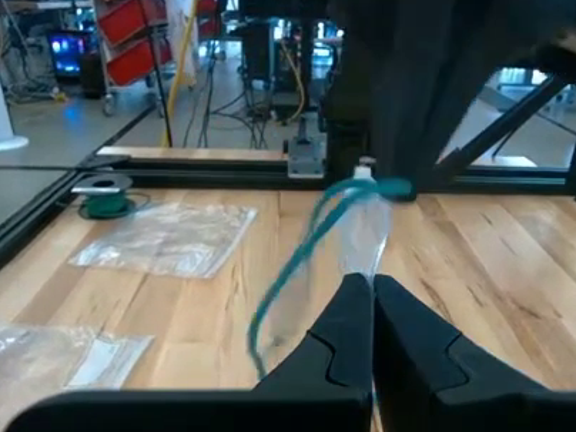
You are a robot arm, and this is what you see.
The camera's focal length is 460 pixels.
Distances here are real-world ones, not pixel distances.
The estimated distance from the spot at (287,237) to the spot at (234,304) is 13.7cm.
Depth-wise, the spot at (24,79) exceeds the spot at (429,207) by 321.1cm.
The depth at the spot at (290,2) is 93.7cm.
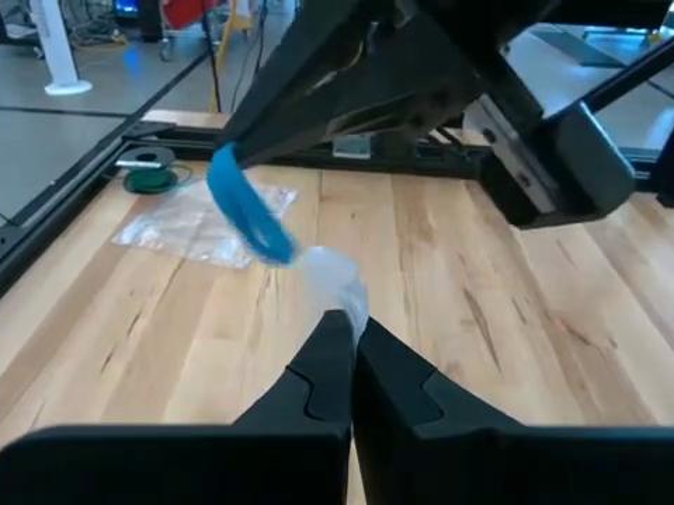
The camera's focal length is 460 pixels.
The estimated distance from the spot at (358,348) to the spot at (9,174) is 245.9cm.
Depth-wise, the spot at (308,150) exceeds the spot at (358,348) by 54.3cm.
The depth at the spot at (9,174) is 198.5cm.
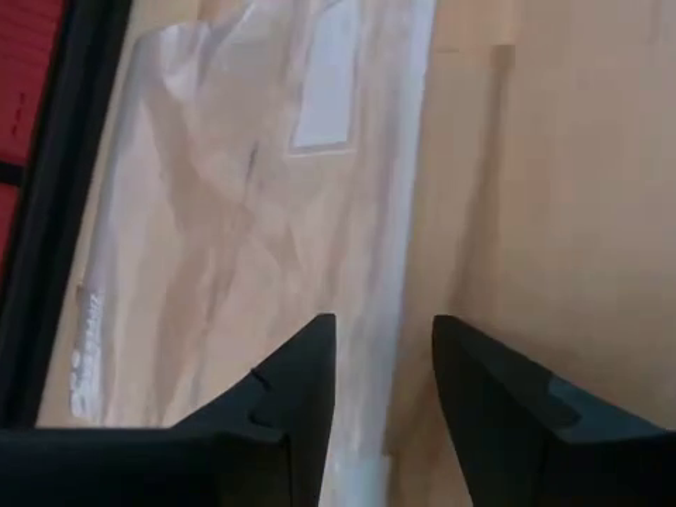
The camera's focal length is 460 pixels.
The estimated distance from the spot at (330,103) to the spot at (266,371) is 8.6cm.
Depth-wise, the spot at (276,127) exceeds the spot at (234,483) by 10.7cm.
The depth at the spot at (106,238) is 19.0cm.
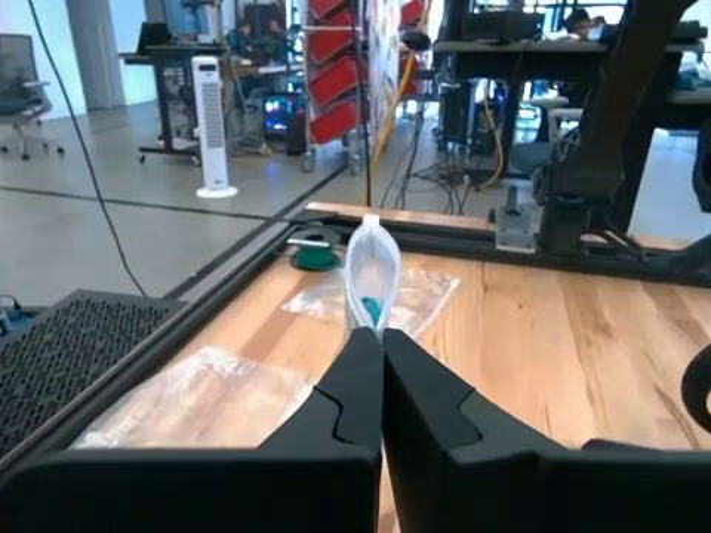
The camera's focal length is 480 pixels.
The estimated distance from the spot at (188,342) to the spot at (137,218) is 276.9cm.
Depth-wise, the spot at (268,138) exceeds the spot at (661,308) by 368.6cm.
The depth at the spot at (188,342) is 46.0cm.
